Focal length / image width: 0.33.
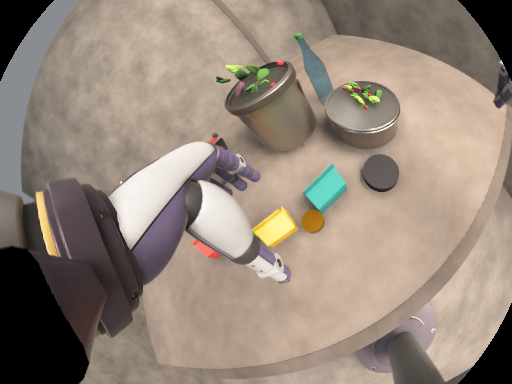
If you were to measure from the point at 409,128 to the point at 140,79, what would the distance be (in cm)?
152.8

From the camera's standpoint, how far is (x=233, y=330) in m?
0.347

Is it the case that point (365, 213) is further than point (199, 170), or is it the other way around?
point (365, 213)

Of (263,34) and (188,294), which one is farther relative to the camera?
(263,34)

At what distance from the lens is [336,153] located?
0.396 metres

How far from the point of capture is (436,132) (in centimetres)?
23.2

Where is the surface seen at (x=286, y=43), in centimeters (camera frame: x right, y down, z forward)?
(26.2, -127.6, 102.9)

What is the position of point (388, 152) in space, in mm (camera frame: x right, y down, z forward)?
(322, -96, 311)

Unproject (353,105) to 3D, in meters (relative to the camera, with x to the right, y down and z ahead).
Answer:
(0.235, -0.209, 0.321)

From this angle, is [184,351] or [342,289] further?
[184,351]

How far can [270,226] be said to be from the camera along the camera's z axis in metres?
0.365

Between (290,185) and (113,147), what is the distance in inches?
60.44

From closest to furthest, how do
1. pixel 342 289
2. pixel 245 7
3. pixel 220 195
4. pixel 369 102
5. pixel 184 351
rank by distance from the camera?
pixel 220 195, pixel 342 289, pixel 369 102, pixel 184 351, pixel 245 7

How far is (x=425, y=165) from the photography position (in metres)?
0.242

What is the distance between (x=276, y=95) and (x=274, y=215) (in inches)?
10.28

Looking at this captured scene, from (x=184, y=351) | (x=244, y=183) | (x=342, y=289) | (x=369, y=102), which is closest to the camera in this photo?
(x=244, y=183)

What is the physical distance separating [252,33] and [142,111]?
106.7 centimetres

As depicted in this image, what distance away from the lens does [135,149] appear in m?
1.195

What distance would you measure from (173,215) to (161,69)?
1380mm

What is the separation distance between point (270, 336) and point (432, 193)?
1.606 ft

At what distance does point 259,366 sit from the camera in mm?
259

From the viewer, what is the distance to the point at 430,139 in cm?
24.3

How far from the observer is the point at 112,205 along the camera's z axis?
0.045 metres
